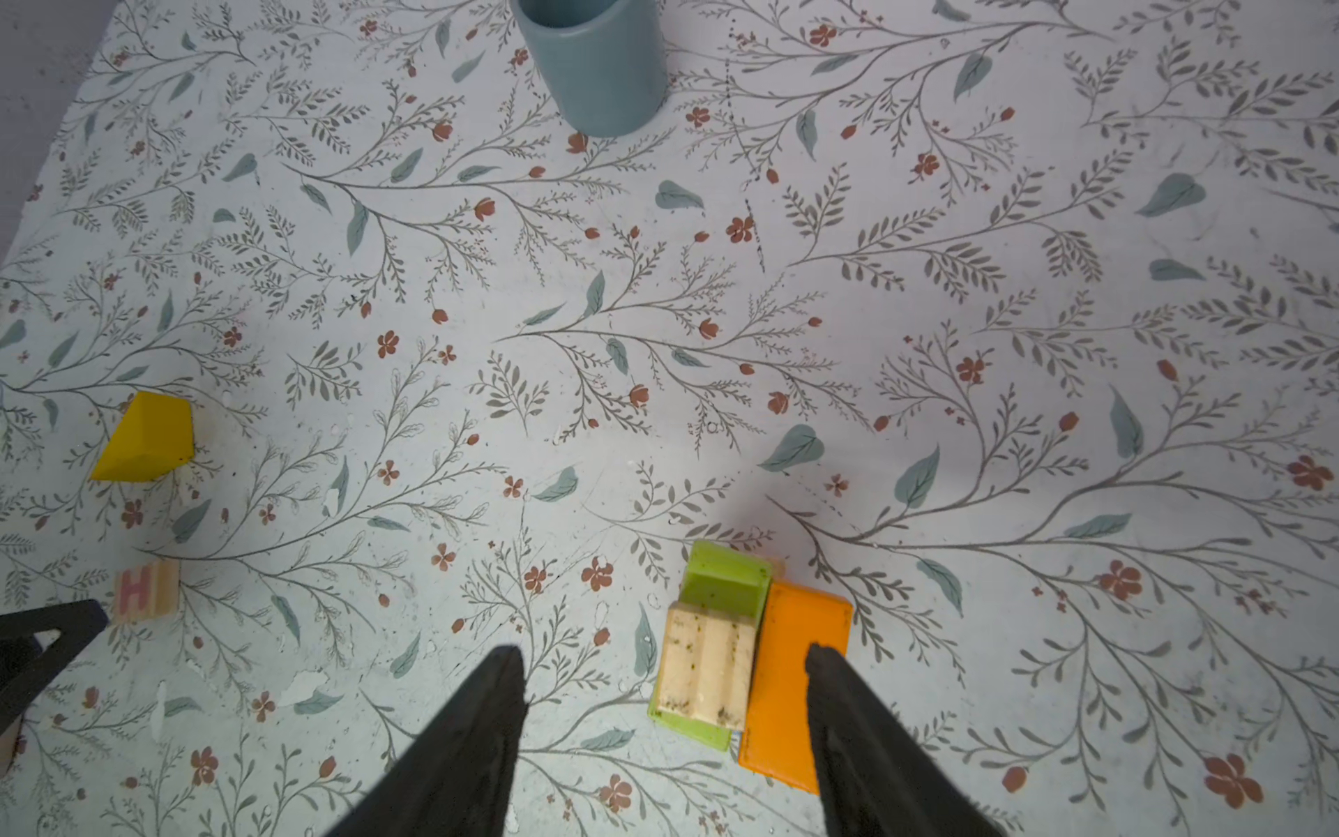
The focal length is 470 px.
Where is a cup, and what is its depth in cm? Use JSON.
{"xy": [597, 44], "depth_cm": 24.1}
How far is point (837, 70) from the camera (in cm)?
28.8
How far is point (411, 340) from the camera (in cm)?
30.4
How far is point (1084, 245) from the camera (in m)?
0.241
